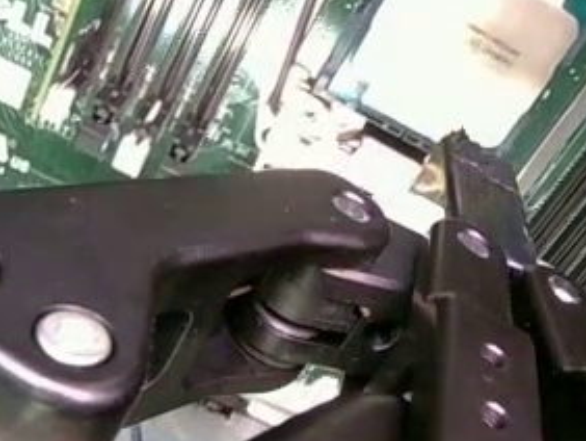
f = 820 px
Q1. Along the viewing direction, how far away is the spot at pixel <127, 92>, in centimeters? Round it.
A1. The spot at pixel <127, 92> has a depth from the camera of 21 centimeters.

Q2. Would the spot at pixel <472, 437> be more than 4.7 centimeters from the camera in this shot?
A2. yes

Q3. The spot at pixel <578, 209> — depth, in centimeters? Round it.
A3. Relative to the camera, the spot at pixel <578, 209> sits at a depth of 22 centimeters.

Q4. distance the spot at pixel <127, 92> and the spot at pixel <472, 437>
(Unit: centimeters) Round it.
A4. From the spot at pixel <127, 92> to the spot at pixel <472, 437> it is 15 centimeters.

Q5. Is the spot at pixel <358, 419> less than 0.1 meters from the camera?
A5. yes

